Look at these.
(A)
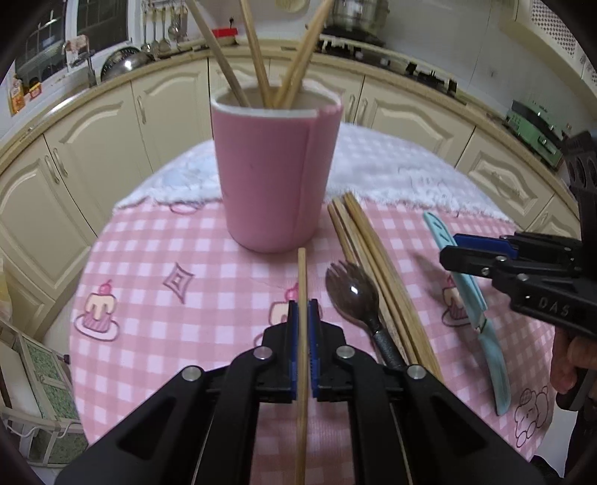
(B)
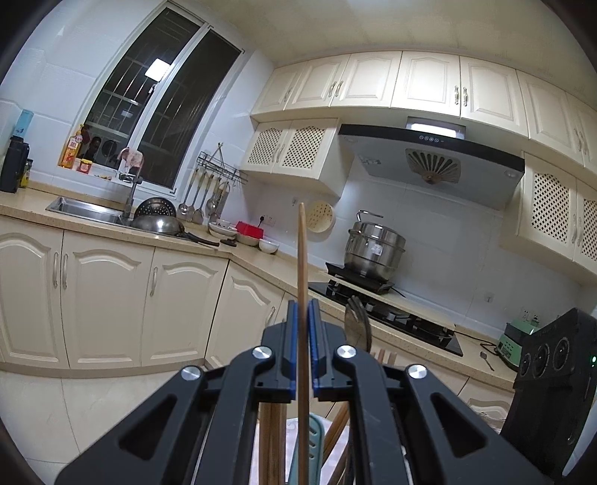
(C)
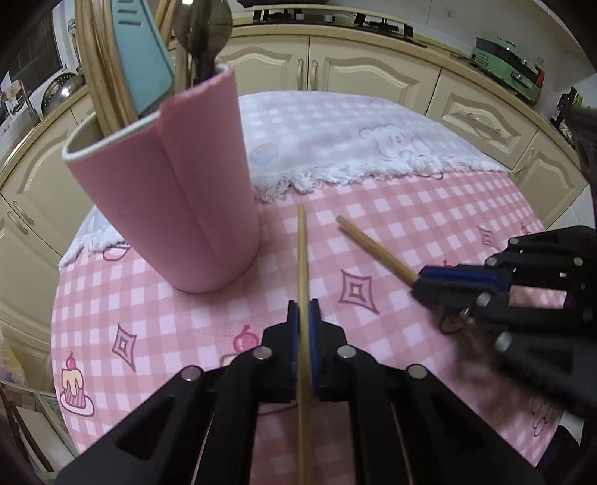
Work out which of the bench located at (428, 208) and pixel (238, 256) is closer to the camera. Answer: pixel (238, 256)
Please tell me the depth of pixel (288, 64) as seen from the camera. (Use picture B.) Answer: approx. 144.9 cm
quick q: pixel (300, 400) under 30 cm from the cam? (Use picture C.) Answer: yes
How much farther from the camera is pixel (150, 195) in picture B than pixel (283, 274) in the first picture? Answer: 107.6 cm
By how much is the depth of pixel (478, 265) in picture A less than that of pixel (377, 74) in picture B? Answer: 89.3 cm
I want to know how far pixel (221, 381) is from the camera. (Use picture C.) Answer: approx. 7.1 cm
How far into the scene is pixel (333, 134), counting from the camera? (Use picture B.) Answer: approx. 125.0 cm
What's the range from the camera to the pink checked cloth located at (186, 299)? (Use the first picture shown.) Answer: approx. 14.6 cm
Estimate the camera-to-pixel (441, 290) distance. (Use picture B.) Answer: approx. 111.2 cm
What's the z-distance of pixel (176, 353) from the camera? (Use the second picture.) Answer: approx. 105.8 cm
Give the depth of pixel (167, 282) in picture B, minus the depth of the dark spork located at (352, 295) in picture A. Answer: 77.7 cm
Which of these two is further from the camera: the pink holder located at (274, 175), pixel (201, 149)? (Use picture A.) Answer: pixel (201, 149)
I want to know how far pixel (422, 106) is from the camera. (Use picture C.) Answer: approx. 55.0 cm
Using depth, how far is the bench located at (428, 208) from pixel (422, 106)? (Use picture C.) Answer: approx. 62.7 cm
